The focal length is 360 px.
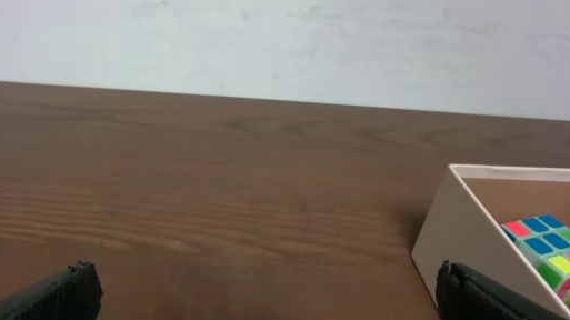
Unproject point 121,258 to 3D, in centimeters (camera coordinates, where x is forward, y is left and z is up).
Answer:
(30.0, 13.9, -8.4)

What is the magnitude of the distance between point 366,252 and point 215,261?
138 millimetres

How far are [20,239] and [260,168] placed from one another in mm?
249

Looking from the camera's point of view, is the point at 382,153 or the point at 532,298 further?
the point at 382,153

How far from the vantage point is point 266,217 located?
1.193ft

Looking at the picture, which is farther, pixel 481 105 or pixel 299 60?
pixel 481 105

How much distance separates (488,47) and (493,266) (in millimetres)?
462

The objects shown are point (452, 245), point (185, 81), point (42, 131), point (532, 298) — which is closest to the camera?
point (532, 298)

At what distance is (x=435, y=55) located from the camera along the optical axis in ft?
1.90

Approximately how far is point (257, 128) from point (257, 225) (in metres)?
0.20

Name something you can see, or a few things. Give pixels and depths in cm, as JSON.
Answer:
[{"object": "box wall", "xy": [462, 246], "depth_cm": 26.2}, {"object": "pale wall", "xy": [262, 21], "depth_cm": 53.8}, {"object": "cube", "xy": [561, 257], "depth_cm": 27.2}]

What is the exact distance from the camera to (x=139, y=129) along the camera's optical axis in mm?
483

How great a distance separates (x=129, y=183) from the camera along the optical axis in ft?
1.26

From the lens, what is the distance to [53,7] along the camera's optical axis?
1.679 ft

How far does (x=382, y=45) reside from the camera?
566 millimetres

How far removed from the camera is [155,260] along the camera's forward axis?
11.89 inches

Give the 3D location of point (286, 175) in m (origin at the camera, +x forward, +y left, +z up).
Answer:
(0.429, -0.001, -0.018)

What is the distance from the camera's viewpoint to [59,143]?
43.4 centimetres
